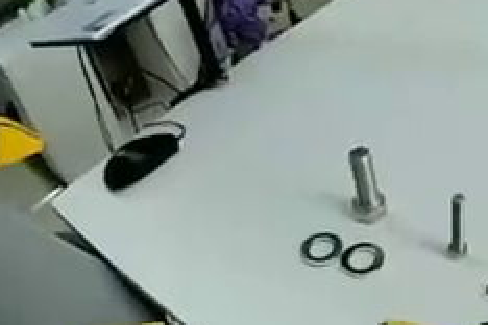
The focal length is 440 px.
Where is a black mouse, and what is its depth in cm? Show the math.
Location: (144, 153)
Endpoints: (105, 180), (175, 133)
Apparent size = √((175 - 105)² + (180 - 133)²) = 84 px
True size ≈ 11.3 cm
Depth = focal length × true size / apparent size = 440 × 11.3 / 84 = 59.2 cm
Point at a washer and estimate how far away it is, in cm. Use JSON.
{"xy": [361, 246], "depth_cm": 35.6}
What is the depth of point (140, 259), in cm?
42.4
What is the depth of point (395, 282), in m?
0.315
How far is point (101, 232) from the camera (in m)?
0.483
